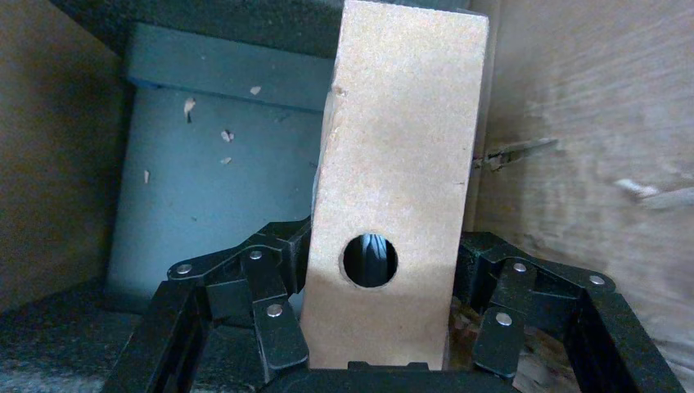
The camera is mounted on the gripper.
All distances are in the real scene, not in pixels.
The distance separating the spot at (461,85) and the spot at (225,272) is roughly 3.9 inches.
The distance separating the spot at (602,231) and the spot at (591,254) is roughly 0.3 inches.
The distance separating the spot at (164,258) and the spot at (247,275) is roughly 7.3 inches.
Relative to the camera, the spot at (164,258) is deeper than the spot at (591,254) by 5.7 inches.
The camera sees the spot at (247,275) at a depth of 4.1 inches.
